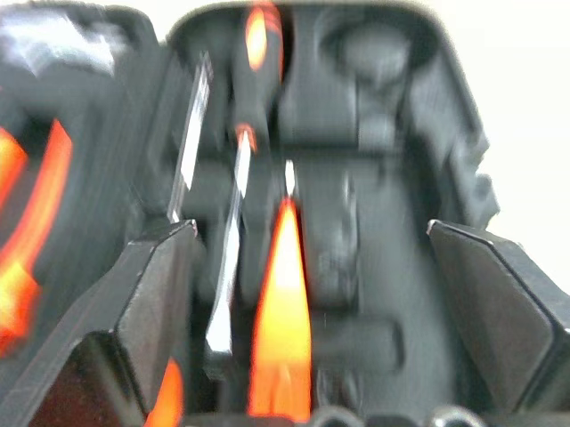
pixel column 355, row 270 depth from viewpoint - 13.5 cm
viewer distance to pixel column 300, row 249 - 14.0 cm
pixel column 96, row 36 depth from viewpoint - 19.5 cm
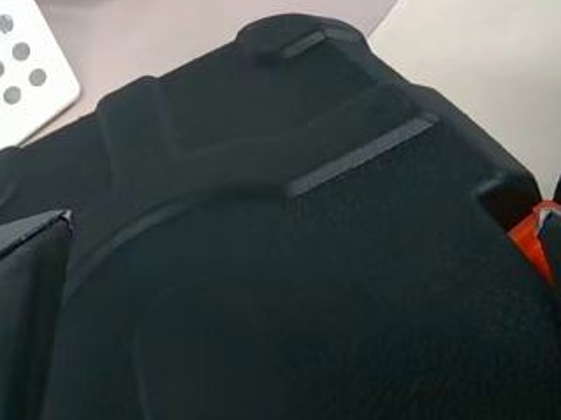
pixel column 503, row 375 depth from viewpoint - 9.9 cm
viewer distance to pixel column 333, row 152 - 14.6 cm
pixel column 255, row 183 depth from viewpoint - 14.7 cm
